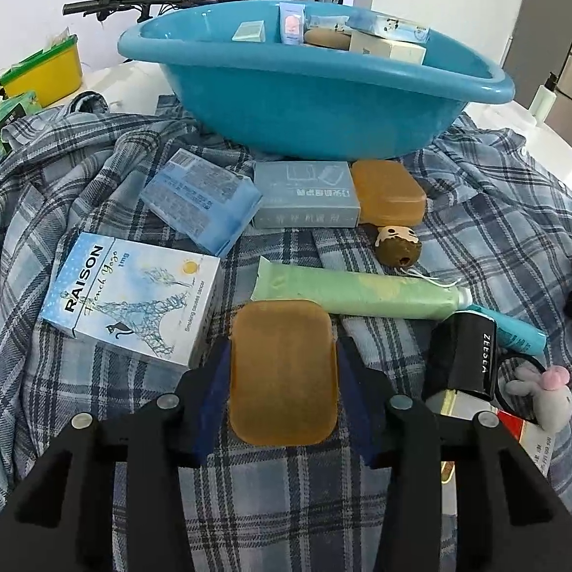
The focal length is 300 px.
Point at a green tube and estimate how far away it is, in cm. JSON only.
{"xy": [358, 292], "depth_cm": 14.3}
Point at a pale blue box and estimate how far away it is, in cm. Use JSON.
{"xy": [307, 194], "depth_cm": 17.1}
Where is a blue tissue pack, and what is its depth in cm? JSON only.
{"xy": [199, 199], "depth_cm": 14.9}
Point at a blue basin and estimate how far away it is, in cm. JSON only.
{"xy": [309, 84], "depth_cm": 12.9}
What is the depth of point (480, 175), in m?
0.222
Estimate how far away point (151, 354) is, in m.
0.114
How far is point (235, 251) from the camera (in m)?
0.170
